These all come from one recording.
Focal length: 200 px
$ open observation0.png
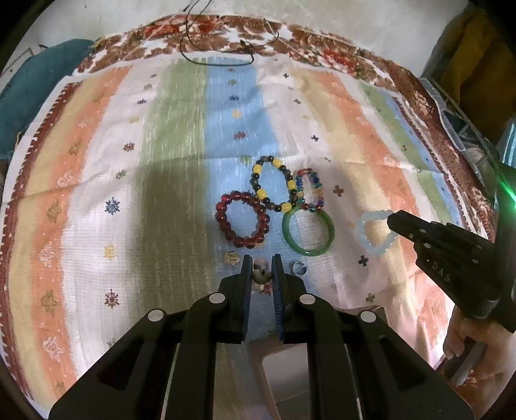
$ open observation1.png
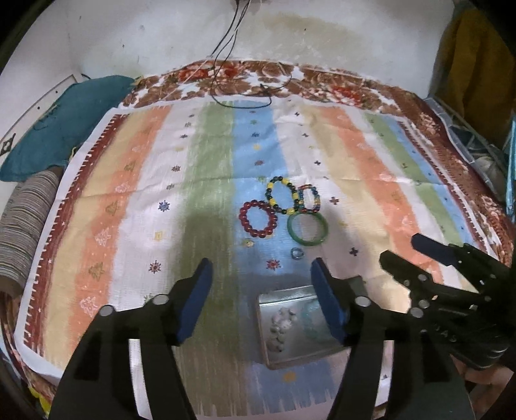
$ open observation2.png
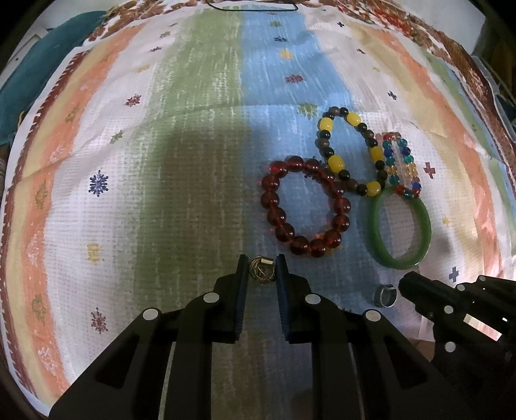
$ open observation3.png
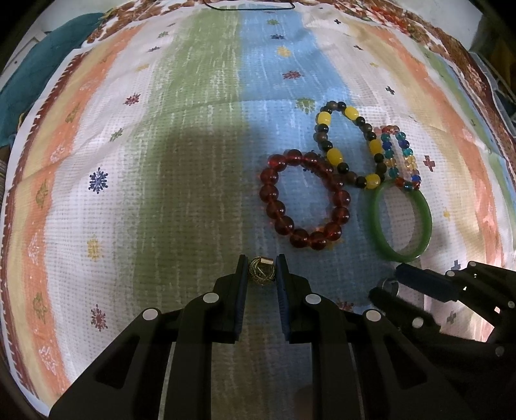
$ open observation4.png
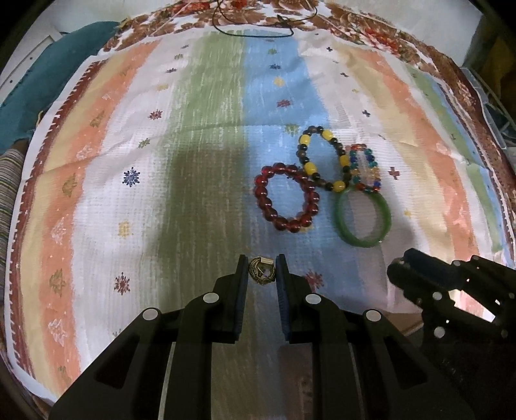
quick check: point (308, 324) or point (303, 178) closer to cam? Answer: Point (308, 324)
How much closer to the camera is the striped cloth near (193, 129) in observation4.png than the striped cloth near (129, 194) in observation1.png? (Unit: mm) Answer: 127mm
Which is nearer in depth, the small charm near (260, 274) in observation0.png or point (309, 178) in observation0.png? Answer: The small charm near (260, 274) in observation0.png
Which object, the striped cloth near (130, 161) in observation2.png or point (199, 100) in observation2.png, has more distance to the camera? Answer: Point (199, 100) in observation2.png
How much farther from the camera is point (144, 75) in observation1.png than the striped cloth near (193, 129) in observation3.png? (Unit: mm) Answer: 524mm
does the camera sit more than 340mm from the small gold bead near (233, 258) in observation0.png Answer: No
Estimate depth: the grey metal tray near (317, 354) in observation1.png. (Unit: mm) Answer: 213mm
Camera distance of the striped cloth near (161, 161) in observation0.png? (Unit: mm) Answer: 254mm
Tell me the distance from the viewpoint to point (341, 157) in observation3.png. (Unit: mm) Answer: 146mm
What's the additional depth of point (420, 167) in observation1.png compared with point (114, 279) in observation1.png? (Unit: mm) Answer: 261mm
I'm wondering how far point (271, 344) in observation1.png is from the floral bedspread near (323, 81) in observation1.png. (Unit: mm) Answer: 951mm
